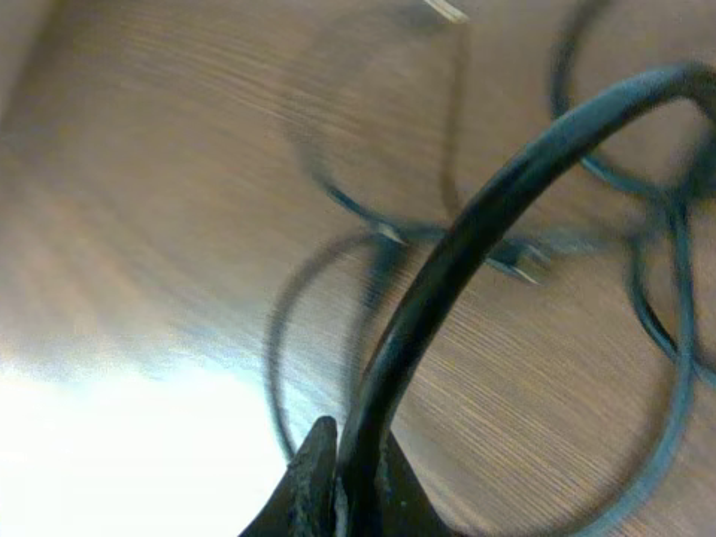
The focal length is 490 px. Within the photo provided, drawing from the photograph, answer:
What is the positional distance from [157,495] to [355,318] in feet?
0.644

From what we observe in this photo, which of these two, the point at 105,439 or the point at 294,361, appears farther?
the point at 105,439

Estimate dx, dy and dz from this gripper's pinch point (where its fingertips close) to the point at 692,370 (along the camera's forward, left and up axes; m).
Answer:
(0.082, -0.124, -0.003)

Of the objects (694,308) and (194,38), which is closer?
(694,308)

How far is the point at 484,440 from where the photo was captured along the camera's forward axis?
214 mm

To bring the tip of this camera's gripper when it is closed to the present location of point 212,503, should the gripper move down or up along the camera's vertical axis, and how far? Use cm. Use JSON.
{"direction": "down", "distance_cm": 11.1}

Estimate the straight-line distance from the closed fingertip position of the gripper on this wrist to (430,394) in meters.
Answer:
0.146

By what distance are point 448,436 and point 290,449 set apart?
0.098 m

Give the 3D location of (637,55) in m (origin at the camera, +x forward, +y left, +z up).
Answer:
(0.215, -0.125, 0.095)

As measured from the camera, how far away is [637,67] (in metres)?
0.214

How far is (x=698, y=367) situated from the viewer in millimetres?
176

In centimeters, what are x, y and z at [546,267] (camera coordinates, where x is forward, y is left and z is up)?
(21.6, -8.4, 0.0)

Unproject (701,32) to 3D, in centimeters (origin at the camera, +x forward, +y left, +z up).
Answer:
(20.2, -14.5, 10.0)

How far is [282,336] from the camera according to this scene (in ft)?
0.976

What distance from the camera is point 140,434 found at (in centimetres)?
35.5

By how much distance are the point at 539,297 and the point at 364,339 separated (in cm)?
9.4

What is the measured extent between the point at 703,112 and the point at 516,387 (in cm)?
13.6

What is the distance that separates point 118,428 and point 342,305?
226 mm

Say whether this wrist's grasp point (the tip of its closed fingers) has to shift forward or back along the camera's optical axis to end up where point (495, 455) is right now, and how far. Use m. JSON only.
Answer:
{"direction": "forward", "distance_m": 0.115}

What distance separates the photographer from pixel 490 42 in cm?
26.2

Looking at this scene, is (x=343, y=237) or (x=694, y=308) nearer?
(x=694, y=308)

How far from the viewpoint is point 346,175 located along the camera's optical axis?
0.979 ft

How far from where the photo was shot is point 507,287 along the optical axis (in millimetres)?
224

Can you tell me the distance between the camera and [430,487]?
22.3 cm

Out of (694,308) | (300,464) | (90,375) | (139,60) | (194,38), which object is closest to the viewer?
(300,464)

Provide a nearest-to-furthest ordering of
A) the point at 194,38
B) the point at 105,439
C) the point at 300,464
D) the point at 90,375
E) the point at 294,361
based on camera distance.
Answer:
the point at 300,464, the point at 294,361, the point at 105,439, the point at 90,375, the point at 194,38

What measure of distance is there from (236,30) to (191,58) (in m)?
0.060
